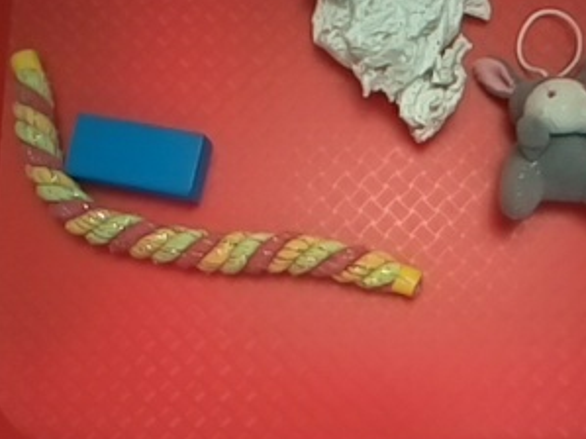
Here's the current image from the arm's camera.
Prompt: A mislabeled point sits on the crumpled white paper wad although it was supposed to mark the blue block near (x=138, y=157). Is the mistake an offset to the left or right?
[A] left [B] right
Response: B

Prompt: Between the blue block near (x=138, y=157) and the gray animal, which has the larger pixel column number, counting from the image's left edge: the blue block near (x=138, y=157) or the gray animal?
[A] the blue block [B] the gray animal
Response: B

Prompt: If the crumpled white paper wad were knocked directly away from the gray animal, would it slide toward the right or left edge of the picture?
[A] right [B] left
Response: B

Prompt: If you stood in front of the camera looking at it, would the red tray near (x=383, y=400) be on your left?
[A] yes [B] no
Response: A

